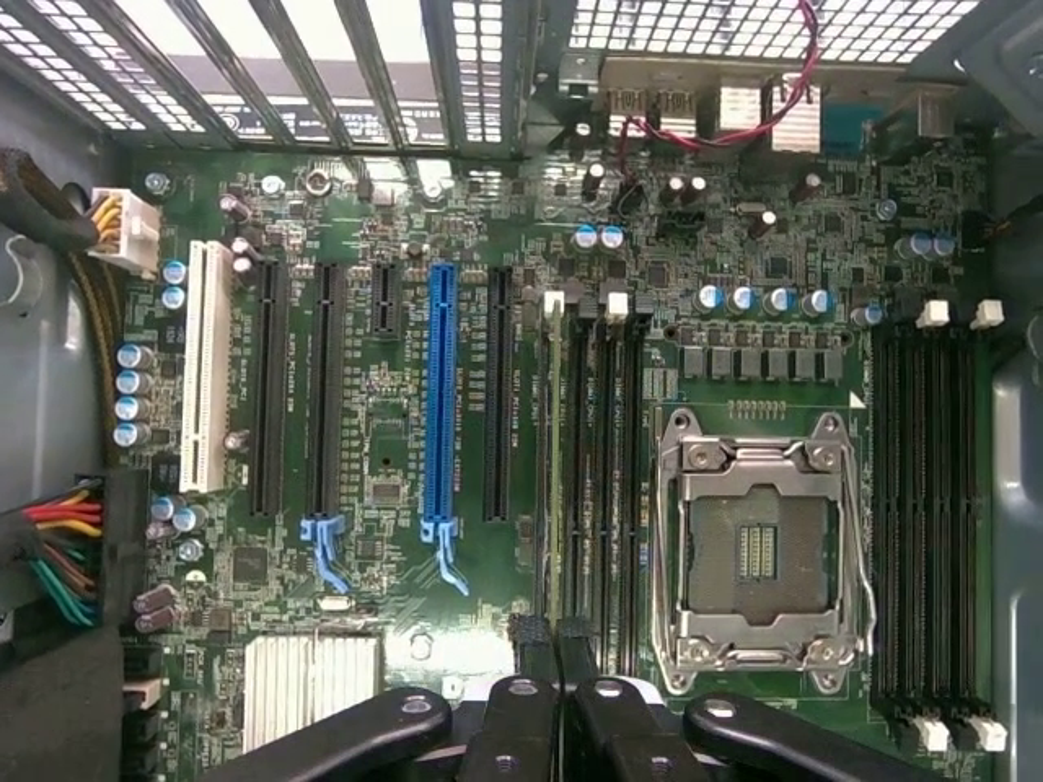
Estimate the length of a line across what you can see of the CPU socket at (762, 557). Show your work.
Actual size ≈ 8.3 cm
Edge pixels: (762, 439), (762, 670)
Size in the image = 670 - 439 = 231 px
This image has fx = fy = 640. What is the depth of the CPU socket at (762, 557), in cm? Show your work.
Distance = focal length · actual size / size in the image = 640 · 8.3 / 231 = 23.0 cm
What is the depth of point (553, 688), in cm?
10.2
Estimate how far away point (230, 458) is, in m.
0.228
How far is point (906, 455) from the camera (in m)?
0.235
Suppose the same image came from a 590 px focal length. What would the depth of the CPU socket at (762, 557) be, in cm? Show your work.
Distance = focal length · actual size / size in the image = 590 · 8.3 / 231 = 21.2 cm
